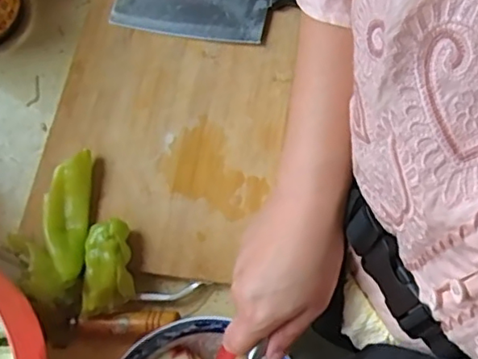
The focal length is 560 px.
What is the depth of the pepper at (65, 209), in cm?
52.2
